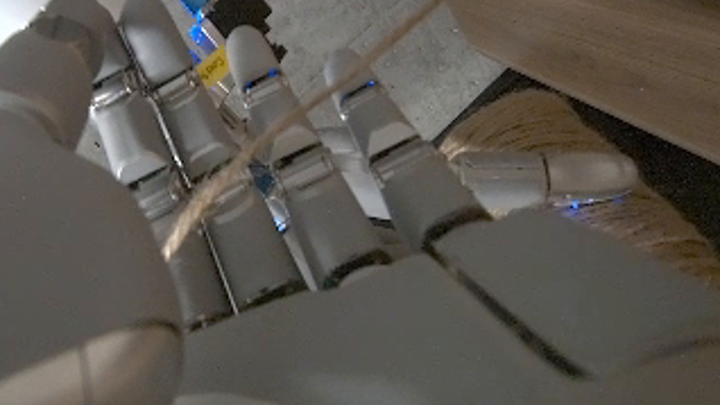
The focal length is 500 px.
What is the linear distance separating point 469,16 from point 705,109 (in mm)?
352

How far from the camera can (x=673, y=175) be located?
0.646m

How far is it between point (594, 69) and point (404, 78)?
30.4 cm

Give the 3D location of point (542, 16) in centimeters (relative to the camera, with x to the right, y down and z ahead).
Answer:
(19.9, -20.0, 66.4)

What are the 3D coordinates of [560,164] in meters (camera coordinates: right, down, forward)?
(0.066, -0.013, 0.205)

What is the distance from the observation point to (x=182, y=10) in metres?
0.695

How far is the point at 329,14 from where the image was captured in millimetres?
793

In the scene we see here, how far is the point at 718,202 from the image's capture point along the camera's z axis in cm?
60.4

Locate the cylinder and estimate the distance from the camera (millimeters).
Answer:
(653,236), 215 millimeters

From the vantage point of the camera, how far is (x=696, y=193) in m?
0.620

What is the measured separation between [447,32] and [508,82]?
12.0 centimetres

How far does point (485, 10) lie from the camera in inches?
30.40

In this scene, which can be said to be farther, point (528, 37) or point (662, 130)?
point (528, 37)

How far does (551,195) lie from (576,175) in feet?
0.035

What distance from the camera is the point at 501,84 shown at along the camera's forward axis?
34.80 inches

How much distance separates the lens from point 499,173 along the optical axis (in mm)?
200
